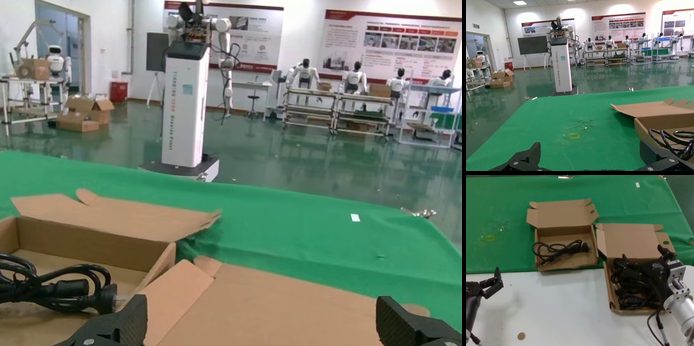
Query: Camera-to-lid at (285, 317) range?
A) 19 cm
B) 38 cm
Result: B
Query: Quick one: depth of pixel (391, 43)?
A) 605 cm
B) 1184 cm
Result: A
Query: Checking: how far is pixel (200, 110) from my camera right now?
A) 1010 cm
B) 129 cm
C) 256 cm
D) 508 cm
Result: C
